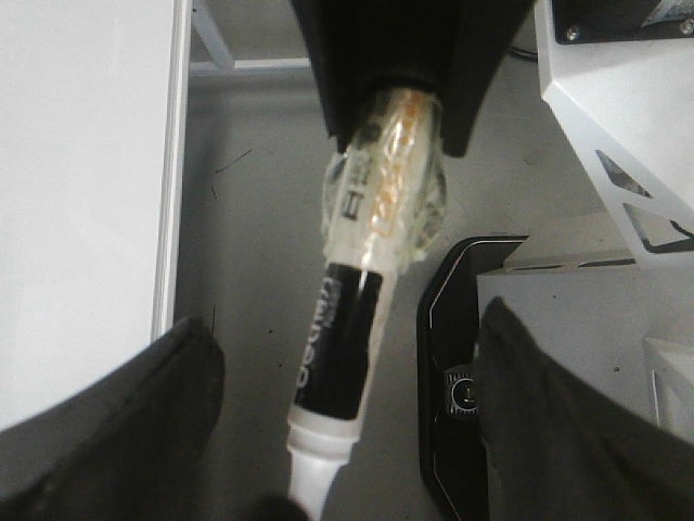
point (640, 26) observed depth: 13.7 inches
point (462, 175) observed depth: 44.6 inches
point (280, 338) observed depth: 42.4 inches
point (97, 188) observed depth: 14.8 inches
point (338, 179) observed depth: 4.5 inches
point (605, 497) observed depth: 2.7 inches
